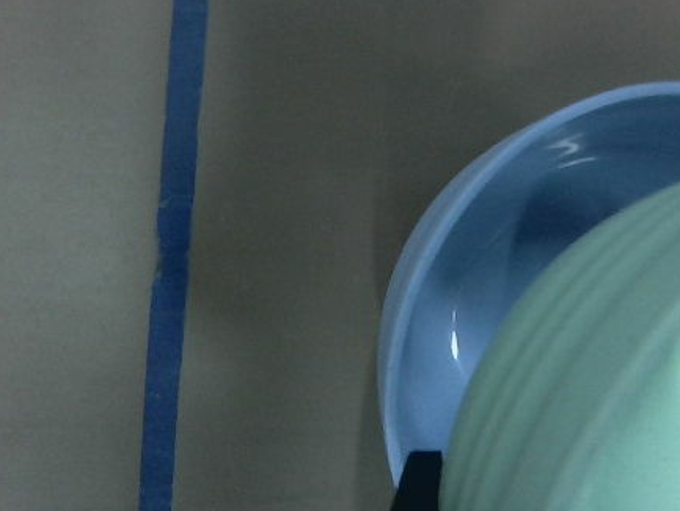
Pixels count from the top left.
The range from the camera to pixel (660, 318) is 97 mm.
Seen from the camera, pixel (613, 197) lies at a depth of 229 mm.
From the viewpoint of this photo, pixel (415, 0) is 227 mm away.
